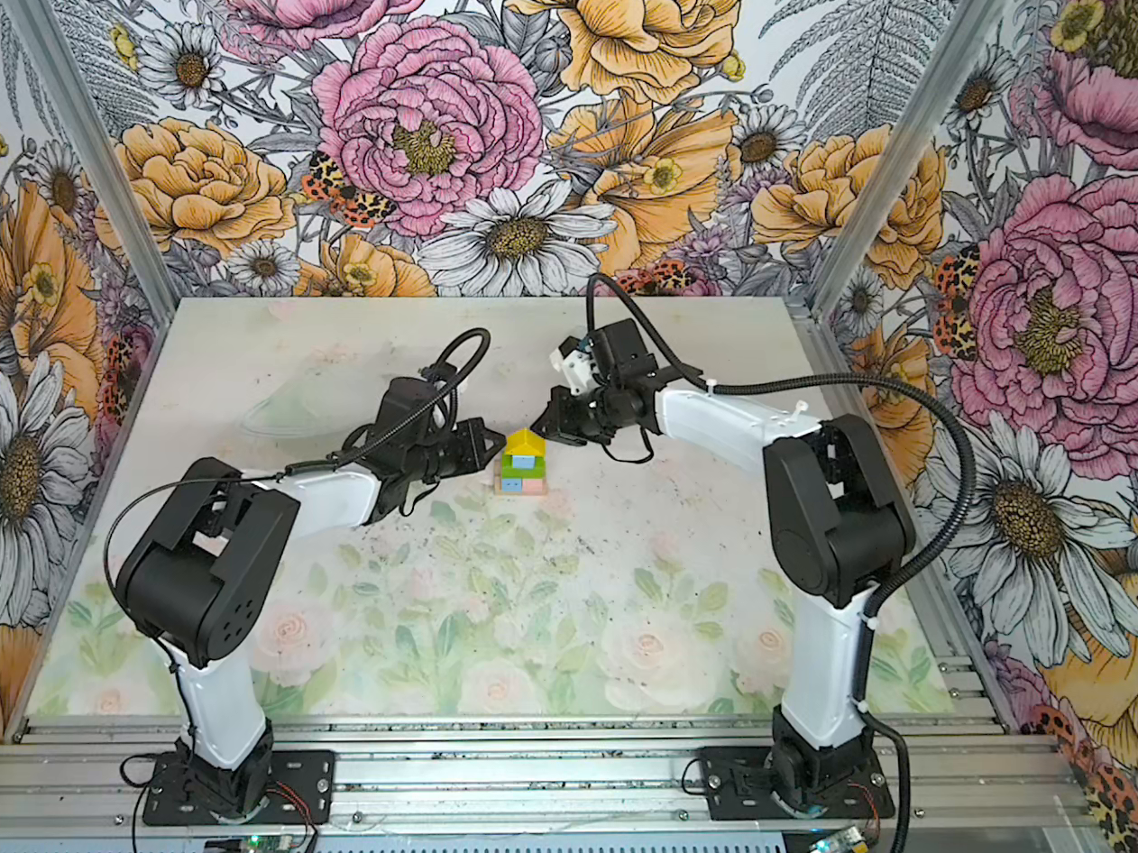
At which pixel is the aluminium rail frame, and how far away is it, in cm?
(394, 775), 77.6 cm
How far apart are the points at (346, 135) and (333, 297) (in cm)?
33.4
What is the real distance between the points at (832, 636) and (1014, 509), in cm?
46.8
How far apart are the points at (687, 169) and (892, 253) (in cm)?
35.7
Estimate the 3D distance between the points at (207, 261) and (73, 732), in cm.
72.4
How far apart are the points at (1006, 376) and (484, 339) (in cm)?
66.7
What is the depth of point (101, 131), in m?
0.990
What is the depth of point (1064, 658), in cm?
78.5
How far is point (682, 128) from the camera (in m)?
1.019
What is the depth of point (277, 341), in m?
1.170
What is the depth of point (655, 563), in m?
0.926
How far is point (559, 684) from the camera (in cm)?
82.5
